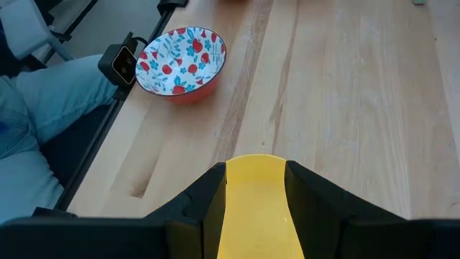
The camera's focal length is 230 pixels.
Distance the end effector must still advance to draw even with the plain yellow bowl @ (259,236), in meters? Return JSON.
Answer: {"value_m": 0.082}
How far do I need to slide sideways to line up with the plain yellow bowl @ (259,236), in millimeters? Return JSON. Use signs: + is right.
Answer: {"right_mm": 18}
